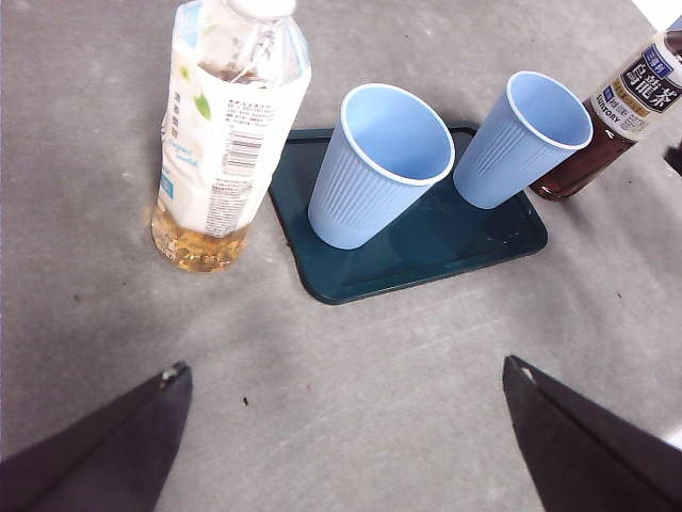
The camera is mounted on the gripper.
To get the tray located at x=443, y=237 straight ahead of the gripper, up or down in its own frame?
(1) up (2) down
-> (2) down
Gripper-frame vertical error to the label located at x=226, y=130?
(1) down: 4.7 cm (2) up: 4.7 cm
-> (2) up: 4.7 cm
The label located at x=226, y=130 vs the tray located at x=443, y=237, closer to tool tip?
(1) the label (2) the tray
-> (1) the label
